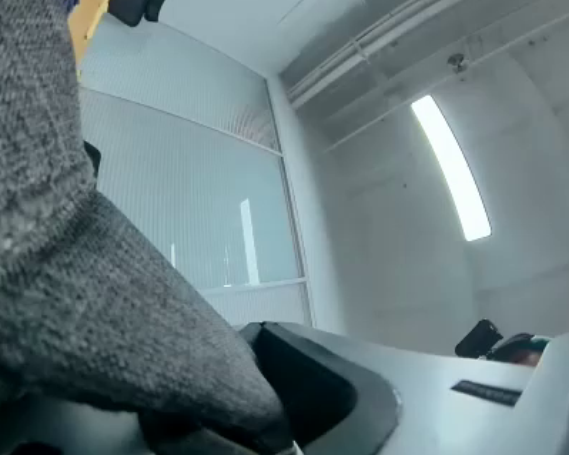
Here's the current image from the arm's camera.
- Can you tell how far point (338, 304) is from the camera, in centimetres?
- 192.8 centimetres
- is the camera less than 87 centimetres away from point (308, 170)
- no
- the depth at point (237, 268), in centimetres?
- 126.0 centimetres
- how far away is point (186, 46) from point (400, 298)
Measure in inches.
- 125.9 inches
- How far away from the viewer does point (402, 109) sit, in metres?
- 2.194 metres
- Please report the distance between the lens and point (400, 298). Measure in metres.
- 2.187 metres
